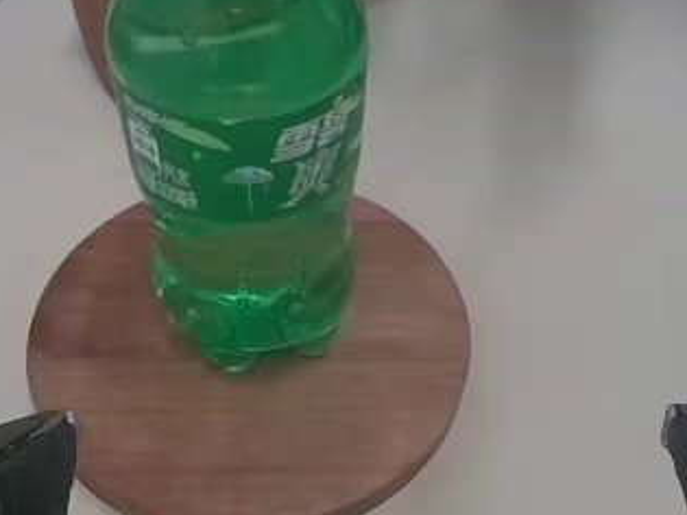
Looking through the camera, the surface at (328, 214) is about 227mm away.
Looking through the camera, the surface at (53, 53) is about 400mm away.
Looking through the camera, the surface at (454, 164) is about 346mm away.
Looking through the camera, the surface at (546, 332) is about 290mm away.
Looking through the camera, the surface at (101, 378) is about 263mm away.
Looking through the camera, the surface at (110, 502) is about 242mm away.
